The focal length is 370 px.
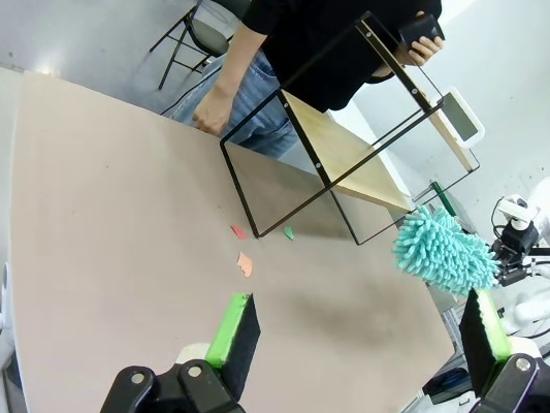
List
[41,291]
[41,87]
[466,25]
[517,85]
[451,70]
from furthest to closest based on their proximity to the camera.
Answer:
[517,85], [451,70], [466,25], [41,87], [41,291]

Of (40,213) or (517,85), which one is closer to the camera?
(40,213)

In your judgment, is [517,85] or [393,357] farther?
[517,85]

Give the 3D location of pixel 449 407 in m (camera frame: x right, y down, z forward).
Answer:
(0.495, 0.569, 0.873)

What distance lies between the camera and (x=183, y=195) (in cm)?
53.7

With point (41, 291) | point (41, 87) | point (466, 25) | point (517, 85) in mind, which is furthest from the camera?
point (517, 85)

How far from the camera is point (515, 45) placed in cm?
241.9

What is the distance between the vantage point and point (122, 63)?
5.929 ft

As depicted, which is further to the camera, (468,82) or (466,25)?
(468,82)

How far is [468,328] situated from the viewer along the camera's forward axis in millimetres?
109

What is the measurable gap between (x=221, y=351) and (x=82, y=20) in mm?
2241

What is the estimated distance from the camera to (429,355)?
0.893 metres

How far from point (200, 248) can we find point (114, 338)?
198mm

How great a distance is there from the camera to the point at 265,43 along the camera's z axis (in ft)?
2.502

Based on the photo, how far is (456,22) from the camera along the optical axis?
6.877 feet

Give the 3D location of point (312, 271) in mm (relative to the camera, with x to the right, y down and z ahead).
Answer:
(70, 121, 694)

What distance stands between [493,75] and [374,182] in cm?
275.8

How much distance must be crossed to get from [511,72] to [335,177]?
3135mm

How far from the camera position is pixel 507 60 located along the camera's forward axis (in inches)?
100.16

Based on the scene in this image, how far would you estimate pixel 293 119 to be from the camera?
0.592 metres

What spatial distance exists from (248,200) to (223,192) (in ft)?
0.188

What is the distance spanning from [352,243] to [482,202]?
111.08 inches

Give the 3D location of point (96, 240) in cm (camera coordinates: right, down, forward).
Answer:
(-19.7, 3.8, 38.0)
